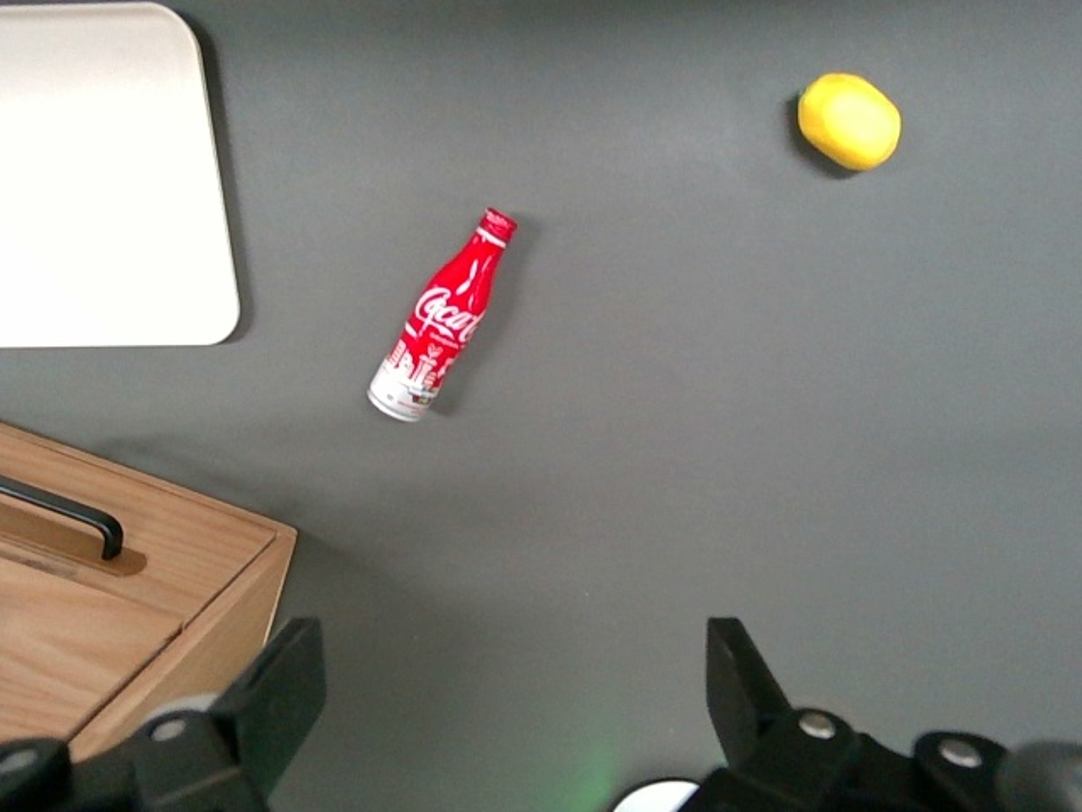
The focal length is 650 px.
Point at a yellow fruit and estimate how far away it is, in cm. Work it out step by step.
Pixel: (851, 122)
Opposite edges: (806, 87), (891, 151)
Span in the image = sqrt((891 - 806)**2 + (151 - 87)**2) = 106 px
Real span ~ 7.9 cm
Distance from the camera = focal length * real span / span in the image = 650 * 7.9 / 106 = 48.4 cm
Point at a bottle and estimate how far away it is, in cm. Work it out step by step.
Pixel: (448, 312)
Opposite edges: (387, 414), (505, 216)
Span in the image = sqrt((505 - 387)**2 + (414 - 216)**2) = 230 px
Real span ~ 18.7 cm
Distance from the camera = focal length * real span / span in the image = 650 * 18.7 / 230 = 52.8 cm
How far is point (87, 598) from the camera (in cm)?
44.6
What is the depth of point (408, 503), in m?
0.613
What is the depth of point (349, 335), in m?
0.573
